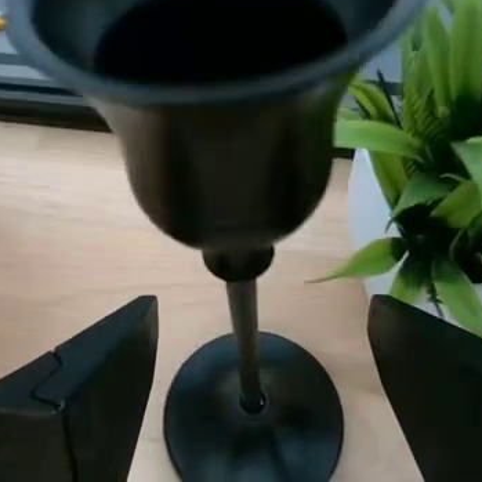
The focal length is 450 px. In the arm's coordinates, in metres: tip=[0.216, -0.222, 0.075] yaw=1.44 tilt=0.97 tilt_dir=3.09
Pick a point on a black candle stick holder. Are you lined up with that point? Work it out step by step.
Black candle stick holder: at (213, 122)
Going straight down, the gripper lands at: (266, 392)
Error right in the picture: about -0.003 m
Error up in the picture: about -0.018 m (measured in the arm's xy plane; from this camera angle, the point appears above the landing spot)
Picture right, in the arm's axes = (cos(yaw), sin(yaw)) = (cos(1.44), sin(1.44)) = (0.130, 0.991)
Picture up, in the arm's axes = (-sin(yaw), cos(yaw)) = (-0.991, 0.130)
Move = error right * picture right + error up * picture up = -0.003 * (0.130, 0.991) + (-0.018) * (-0.991, 0.130) = (0.017, -0.005) m
Target = tip + move = (0.216, -0.222) + (0.017, -0.005) = (0.233, -0.227) m
Distance to move = sqrt(0.017^2 + (-0.005)^2) = 0.018 m
Lined up (within 0.02 m)? 0.018 < 0.02, so yes
